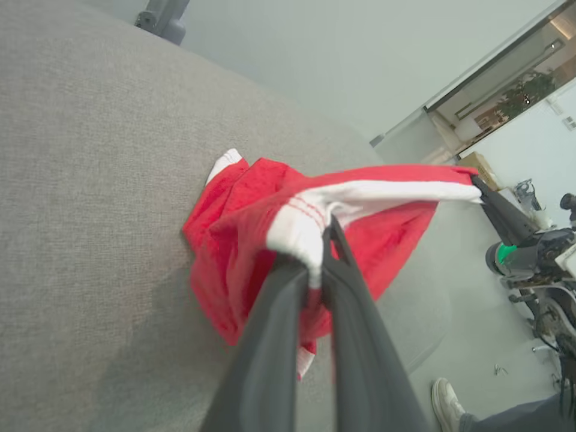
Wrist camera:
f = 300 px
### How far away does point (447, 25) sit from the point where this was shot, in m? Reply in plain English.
Point (447, 25) is at a depth of 0.724 meters.

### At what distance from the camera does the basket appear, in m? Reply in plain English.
No basket in view, so I can't say.

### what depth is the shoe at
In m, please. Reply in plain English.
In camera coordinates, the shoe has a depth of 0.848 meters.

